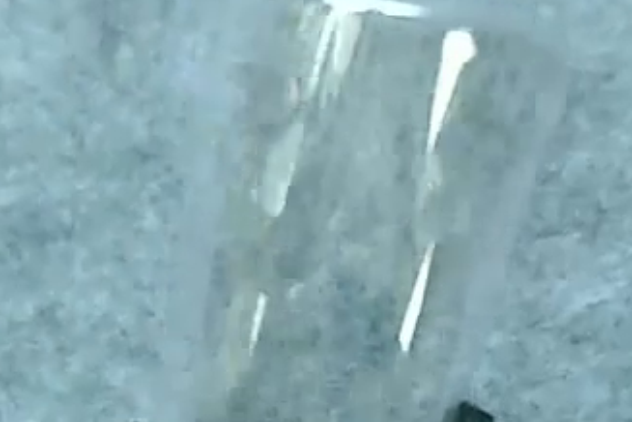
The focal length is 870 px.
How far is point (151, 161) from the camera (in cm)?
12.4
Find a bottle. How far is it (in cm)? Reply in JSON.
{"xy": [389, 134], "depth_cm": 12.2}
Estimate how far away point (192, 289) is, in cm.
13.1
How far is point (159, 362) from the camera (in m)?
0.136
